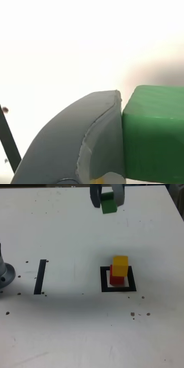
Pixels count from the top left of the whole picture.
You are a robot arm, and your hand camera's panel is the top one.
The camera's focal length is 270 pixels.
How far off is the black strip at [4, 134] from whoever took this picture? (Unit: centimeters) 37.5
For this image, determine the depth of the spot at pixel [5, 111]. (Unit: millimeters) 362
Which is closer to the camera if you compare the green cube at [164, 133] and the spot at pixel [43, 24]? green cube at [164, 133]
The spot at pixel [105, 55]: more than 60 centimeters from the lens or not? No.
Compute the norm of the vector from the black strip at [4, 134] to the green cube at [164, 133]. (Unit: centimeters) 30.2
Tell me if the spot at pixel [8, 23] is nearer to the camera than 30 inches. Yes.
